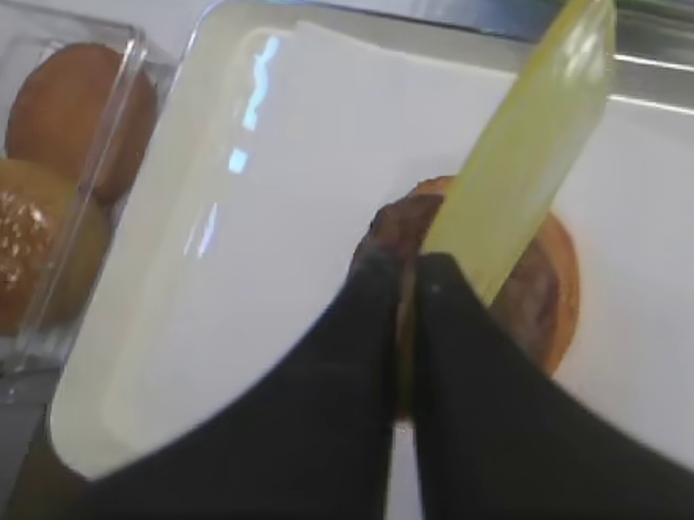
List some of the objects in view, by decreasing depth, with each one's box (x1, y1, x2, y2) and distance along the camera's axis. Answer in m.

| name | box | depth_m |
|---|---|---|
| bread bun | [6, 44, 157, 204] | 0.431 |
| bread bun | [353, 178, 579, 374] | 0.283 |

